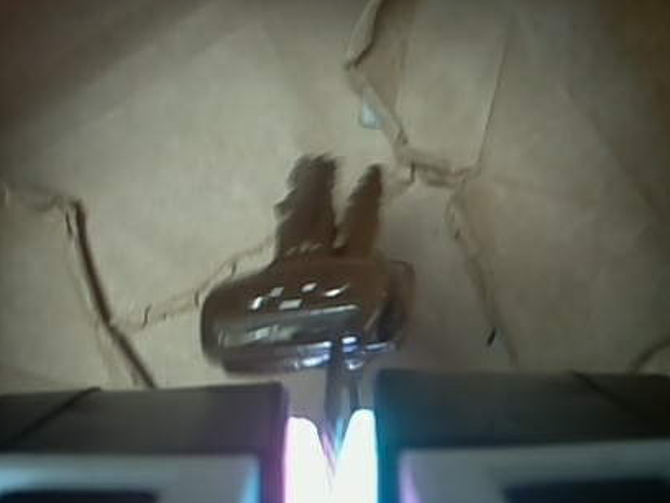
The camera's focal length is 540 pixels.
The depth of point x=143, y=349 is 161 mm.
Point x=20, y=22 sits 142 mm from the camera.
Seen from the camera, point x=368, y=168 lies at a depth of 163 mm.
Point x=557, y=196 sits 163 mm from the camera.
